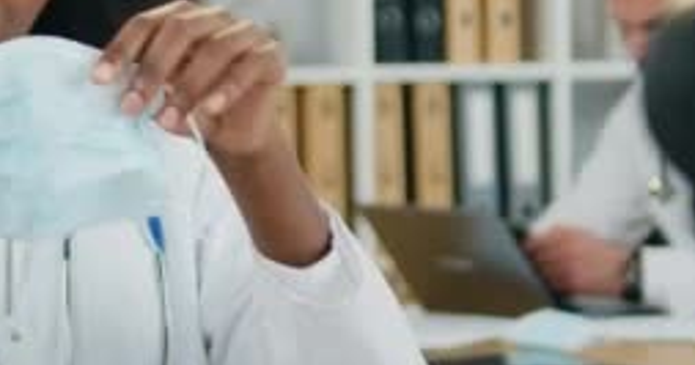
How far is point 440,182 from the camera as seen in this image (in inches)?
161

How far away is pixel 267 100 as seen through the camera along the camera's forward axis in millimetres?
1257

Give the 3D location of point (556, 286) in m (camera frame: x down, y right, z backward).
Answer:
(0.17, 0.34, -3.00)

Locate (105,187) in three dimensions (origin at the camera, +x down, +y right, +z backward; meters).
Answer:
(0.00, -0.17, -1.30)

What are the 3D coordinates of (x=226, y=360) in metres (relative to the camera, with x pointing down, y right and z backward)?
(0.15, -0.10, -1.53)

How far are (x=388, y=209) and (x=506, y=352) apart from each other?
493 millimetres

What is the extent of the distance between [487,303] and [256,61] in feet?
5.43

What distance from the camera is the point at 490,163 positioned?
162 inches

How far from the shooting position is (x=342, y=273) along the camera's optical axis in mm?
1365

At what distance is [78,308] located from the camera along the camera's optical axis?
150 centimetres

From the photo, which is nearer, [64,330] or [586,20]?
[64,330]

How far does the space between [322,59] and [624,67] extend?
0.71m

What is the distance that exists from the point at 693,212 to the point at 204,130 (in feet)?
2.31

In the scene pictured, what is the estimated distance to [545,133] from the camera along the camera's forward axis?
13.7 feet

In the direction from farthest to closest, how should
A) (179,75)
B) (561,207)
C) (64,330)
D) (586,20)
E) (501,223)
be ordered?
(586,20)
(561,207)
(501,223)
(64,330)
(179,75)

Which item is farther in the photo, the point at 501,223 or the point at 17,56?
the point at 501,223

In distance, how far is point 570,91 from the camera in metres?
4.29

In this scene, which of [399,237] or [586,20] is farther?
[586,20]

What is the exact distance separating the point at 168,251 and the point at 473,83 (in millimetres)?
2638

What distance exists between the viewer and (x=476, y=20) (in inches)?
161

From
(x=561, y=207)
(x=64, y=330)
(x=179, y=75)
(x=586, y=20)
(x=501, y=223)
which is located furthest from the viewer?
(x=586, y=20)

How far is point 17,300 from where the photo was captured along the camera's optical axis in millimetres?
1497

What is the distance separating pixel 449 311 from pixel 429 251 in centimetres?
11
